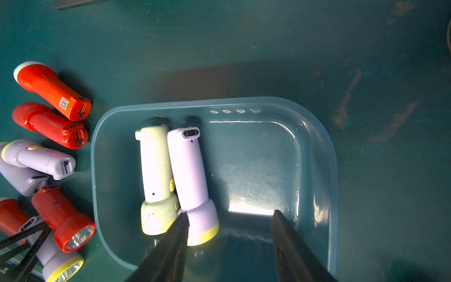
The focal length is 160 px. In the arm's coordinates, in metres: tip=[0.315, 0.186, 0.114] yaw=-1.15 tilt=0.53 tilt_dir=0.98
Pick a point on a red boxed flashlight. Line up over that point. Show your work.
Red boxed flashlight: at (58, 132)
Going straight down, the gripper lands at: (251, 176)
Error right in the picture ≈ -0.290 m
Error up in the picture ≈ 0.047 m
Picture right, in the arm's axes = (cos(yaw), sin(yaw)) = (cos(-1.15), sin(-1.15)) = (0.408, -0.913)
Picture up, in the arm's axes = (-sin(yaw), cos(yaw)) = (0.913, 0.408)
Move = error right × picture right + error up × picture up = -0.290 × (0.408, -0.913) + 0.047 × (0.913, 0.408) = (-0.075, 0.284) m
Goal = tip + move = (0.315, 0.186) + (-0.075, 0.284) = (0.240, 0.470) m
Length of the move = √((-0.075)² + 0.284²) = 0.294 m
Lined up to begin with (within 0.02 m)? 0.294 ≥ 0.02, so no
